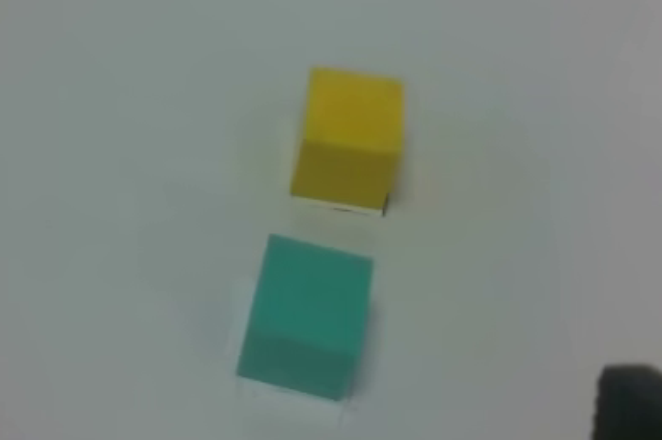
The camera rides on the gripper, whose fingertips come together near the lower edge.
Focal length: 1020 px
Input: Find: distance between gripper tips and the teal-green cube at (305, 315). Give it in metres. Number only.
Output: 0.240
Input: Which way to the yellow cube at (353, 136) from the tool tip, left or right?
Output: right
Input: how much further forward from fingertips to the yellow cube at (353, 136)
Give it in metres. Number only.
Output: 0.283
